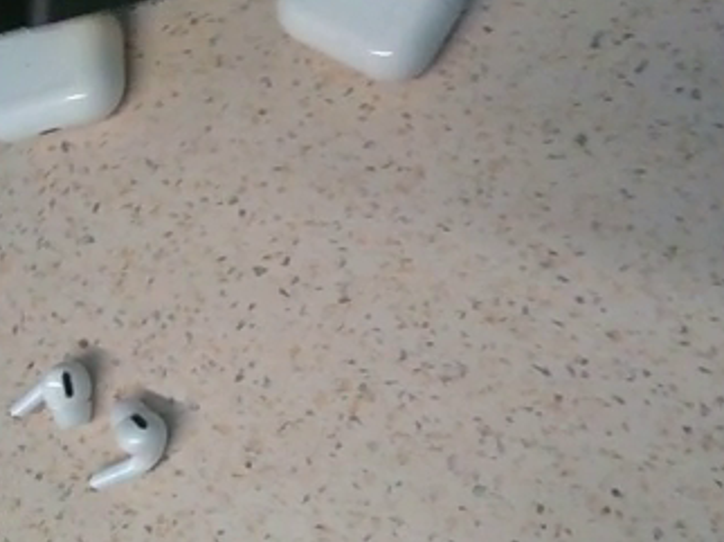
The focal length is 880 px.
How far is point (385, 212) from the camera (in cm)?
27.8
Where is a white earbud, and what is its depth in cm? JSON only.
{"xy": [140, 430], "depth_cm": 27.5}
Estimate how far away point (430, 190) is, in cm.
27.4
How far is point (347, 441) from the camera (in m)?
0.265
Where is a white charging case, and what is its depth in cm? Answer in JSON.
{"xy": [50, 77], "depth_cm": 31.0}
